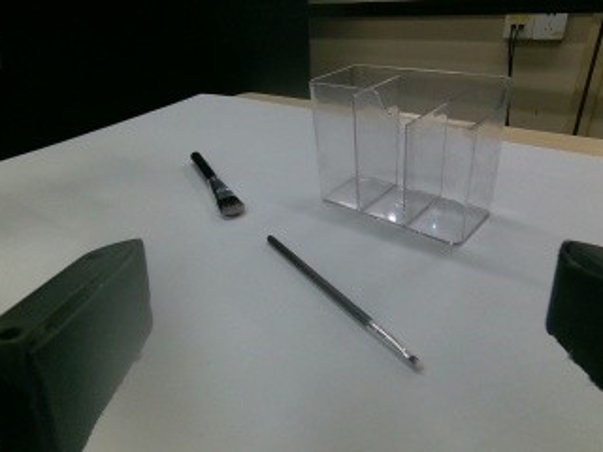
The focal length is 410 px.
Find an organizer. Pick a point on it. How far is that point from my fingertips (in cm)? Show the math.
Where the fingertips would meet: pixel (342, 248), depth ≈ 11.2 cm
Organizer: pixel (409, 123), depth ≈ 25.3 cm
Forward = object depth - fingertip depth = 25.3 - 11.2 = 14.1 cm
Right of the fingertips ≈ 5.3 cm
Down from the fingertips ≈ -6.9 cm
Straight-line distance = √(forward² + right² + down²) = √(14.1² + 5.3² + (-6.9)²) = 16.6 cm
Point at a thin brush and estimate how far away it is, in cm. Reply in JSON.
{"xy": [228, 202], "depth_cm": 34.5}
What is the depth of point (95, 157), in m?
0.497
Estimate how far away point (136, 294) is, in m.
0.079
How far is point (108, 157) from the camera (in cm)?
49.3
